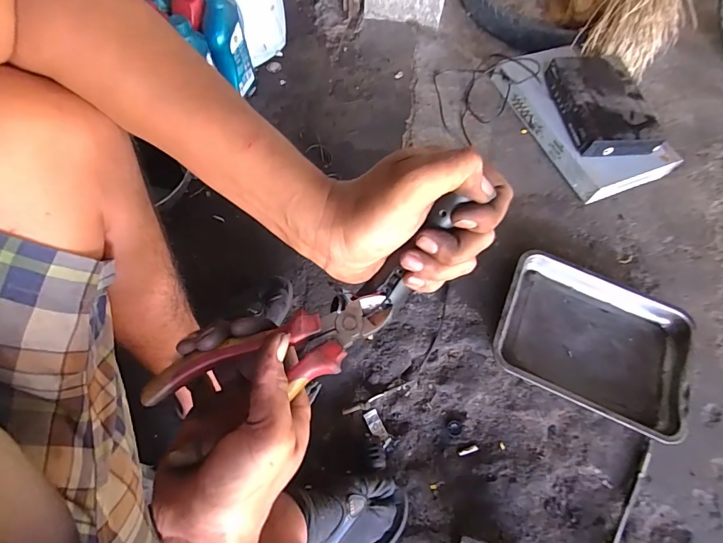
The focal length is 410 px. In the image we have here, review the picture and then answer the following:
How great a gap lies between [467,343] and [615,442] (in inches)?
11.70

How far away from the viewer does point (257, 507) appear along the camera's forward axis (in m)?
0.237

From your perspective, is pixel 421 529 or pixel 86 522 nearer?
pixel 86 522

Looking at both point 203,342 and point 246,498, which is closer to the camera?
point 246,498

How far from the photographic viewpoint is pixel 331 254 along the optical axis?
10.41 inches

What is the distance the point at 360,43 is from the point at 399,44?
105 mm

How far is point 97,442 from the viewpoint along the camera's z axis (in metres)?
0.343

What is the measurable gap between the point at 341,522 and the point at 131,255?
468 mm

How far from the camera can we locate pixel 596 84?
931 mm

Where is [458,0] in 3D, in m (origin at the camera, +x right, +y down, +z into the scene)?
(0.289, -0.809, 1.220)

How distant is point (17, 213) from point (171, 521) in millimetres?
217

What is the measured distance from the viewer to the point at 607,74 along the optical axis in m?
0.943

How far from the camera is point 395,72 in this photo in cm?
105.4

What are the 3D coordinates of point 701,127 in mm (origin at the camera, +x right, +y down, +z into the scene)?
(891, -376, 1069)

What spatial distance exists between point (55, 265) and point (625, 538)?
0.849 m

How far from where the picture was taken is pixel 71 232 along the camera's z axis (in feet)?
0.958

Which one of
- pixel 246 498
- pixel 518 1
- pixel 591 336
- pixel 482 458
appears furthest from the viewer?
pixel 518 1

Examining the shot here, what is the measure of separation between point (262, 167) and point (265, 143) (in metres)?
0.016

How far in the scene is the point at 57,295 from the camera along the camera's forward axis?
294mm

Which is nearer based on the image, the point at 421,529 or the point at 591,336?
the point at 421,529

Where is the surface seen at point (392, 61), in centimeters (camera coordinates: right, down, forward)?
(8.1, -54.8, 106.7)

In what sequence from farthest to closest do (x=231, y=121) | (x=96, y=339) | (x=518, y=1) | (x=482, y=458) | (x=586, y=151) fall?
(x=518, y=1), (x=586, y=151), (x=482, y=458), (x=96, y=339), (x=231, y=121)

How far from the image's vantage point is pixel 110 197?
32.2 centimetres
